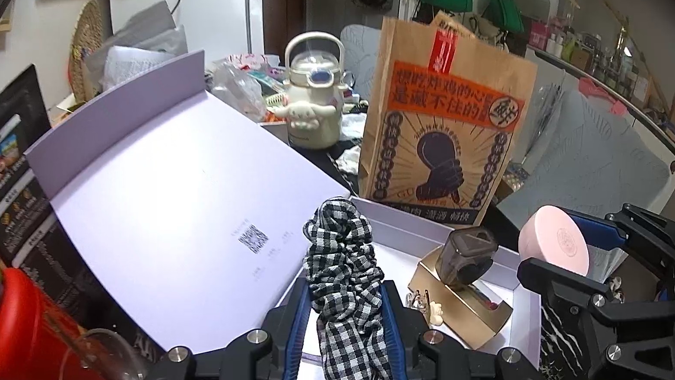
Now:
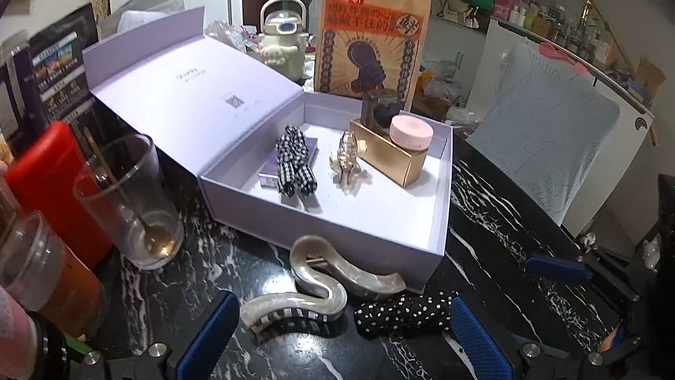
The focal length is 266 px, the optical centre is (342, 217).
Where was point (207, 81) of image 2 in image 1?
[209, 195]
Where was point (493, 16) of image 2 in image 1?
[529, 45]
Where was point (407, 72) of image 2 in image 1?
[490, 176]
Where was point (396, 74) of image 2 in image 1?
[477, 178]
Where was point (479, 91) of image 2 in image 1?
hidden
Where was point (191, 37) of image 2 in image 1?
[190, 98]
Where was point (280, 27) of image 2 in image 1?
[311, 77]
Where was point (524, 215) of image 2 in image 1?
[586, 353]
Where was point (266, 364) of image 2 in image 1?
out of view
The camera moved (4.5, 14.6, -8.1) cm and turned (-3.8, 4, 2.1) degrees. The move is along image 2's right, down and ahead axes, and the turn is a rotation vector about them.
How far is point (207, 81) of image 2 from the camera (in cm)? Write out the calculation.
Match in image 1: (209, 195)
Lens distortion: too large to triangulate
Depth: about 27.5 cm
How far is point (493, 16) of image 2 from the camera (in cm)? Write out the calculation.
Match in image 1: (529, 45)
Lens distortion: too large to triangulate
Depth: about 111.8 cm
